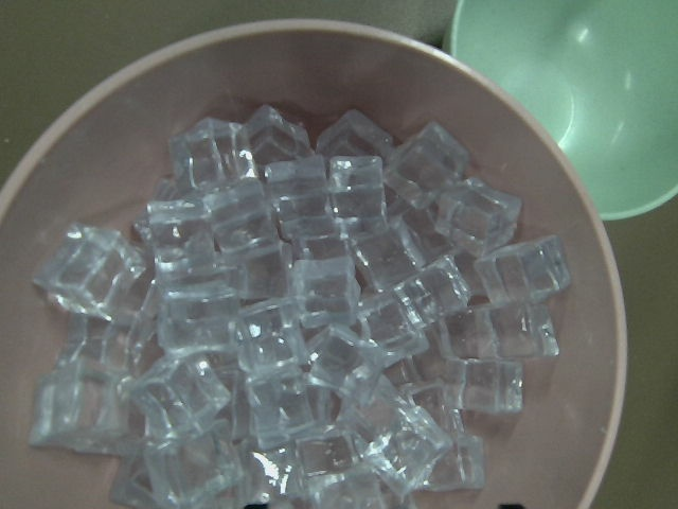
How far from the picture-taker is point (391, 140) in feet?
0.64

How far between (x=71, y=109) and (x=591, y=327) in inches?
7.00

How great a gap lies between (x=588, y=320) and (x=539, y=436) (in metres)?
0.05

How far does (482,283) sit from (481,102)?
2.70 inches

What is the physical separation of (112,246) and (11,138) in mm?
103

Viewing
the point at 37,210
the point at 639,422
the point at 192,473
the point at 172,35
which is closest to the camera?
the point at 37,210

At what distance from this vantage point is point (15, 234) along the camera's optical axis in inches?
5.37

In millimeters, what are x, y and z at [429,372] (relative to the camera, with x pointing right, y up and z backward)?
(38, -51, -209)

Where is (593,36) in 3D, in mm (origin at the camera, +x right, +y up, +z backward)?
(134, 114, -258)

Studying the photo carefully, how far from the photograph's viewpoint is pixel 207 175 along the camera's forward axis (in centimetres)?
17.5

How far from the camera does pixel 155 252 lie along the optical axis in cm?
16.7

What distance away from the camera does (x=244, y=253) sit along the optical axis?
17.9cm

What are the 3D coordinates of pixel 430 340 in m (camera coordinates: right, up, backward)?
(0.037, -0.036, -0.203)

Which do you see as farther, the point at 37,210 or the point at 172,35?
the point at 172,35

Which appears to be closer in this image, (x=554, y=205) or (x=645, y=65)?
(x=554, y=205)

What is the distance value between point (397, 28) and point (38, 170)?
19.0cm

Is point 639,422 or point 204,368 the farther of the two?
point 639,422

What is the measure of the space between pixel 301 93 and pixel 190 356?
0.10 meters

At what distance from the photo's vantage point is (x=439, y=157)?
0.19 meters

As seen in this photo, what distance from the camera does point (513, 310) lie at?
0.599ft

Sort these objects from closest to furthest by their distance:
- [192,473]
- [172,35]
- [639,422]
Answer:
[192,473] < [172,35] < [639,422]

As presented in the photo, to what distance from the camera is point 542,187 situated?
0.17 m

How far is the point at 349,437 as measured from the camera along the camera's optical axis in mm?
183
